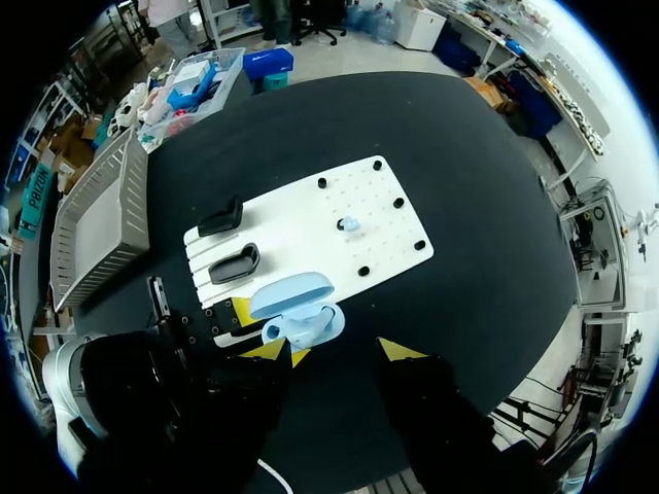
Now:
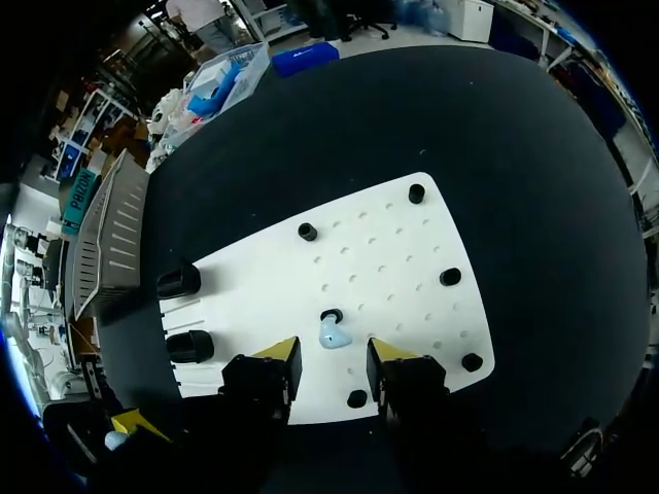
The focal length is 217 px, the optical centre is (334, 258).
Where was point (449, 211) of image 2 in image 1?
[394, 174]
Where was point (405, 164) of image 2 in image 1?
[368, 151]
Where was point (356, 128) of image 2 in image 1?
[339, 129]
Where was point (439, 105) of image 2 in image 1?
[387, 117]
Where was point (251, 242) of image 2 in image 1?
[282, 191]
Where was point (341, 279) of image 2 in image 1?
[343, 206]
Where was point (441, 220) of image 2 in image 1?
[390, 178]
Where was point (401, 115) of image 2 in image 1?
[364, 123]
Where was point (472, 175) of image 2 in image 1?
[405, 157]
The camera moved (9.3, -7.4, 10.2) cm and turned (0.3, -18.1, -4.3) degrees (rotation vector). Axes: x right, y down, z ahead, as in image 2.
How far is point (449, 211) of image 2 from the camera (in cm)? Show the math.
Match in image 1: (394, 174)
Lens distortion: too large to triangulate
Depth by eye ~ 14.3 cm
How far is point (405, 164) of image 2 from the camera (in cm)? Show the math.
Match in image 1: (368, 151)
Lens distortion: too large to triangulate
Depth by eye ~ 15.8 cm
